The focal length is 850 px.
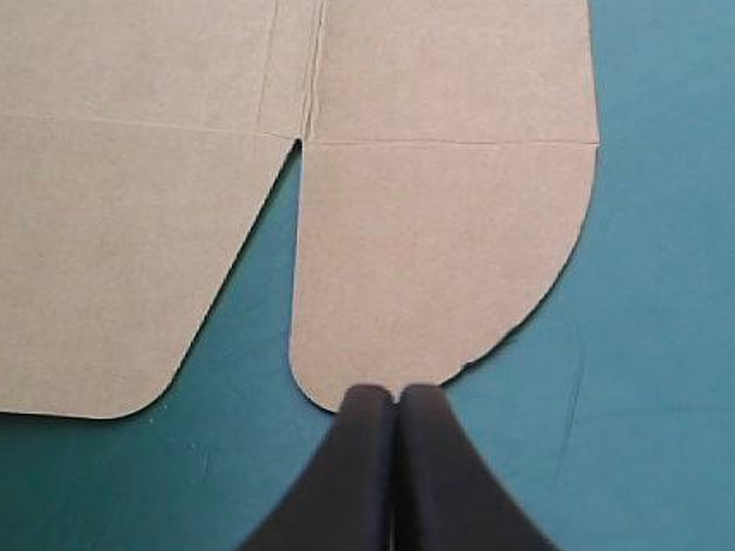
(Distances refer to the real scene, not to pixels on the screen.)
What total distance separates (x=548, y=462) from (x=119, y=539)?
0.117m

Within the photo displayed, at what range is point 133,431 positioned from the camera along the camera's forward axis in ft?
0.807

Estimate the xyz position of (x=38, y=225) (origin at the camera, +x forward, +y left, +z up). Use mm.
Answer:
(277, 106, 16)

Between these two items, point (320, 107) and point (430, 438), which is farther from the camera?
point (320, 107)

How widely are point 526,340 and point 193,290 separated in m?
0.102

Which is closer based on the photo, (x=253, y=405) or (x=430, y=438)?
(x=430, y=438)

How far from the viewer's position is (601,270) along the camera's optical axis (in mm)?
257

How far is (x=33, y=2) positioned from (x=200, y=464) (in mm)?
194

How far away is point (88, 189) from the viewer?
282mm

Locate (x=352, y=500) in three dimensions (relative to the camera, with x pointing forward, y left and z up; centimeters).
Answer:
(8.8, 0.1, -2.3)

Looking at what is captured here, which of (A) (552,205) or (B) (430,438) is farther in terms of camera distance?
(A) (552,205)

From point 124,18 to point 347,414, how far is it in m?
0.253

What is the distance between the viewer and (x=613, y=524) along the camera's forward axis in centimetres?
22.6

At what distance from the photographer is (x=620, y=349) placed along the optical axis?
0.246 meters

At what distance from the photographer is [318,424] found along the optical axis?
0.243 metres

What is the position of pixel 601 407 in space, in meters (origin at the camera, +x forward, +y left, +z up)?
(0.239, -0.065, -0.037)

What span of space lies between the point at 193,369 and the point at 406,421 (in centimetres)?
15.8

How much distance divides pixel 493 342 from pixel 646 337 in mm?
44

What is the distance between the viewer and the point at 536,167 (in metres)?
0.274

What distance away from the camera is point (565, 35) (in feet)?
0.978

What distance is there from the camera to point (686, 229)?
0.261 m
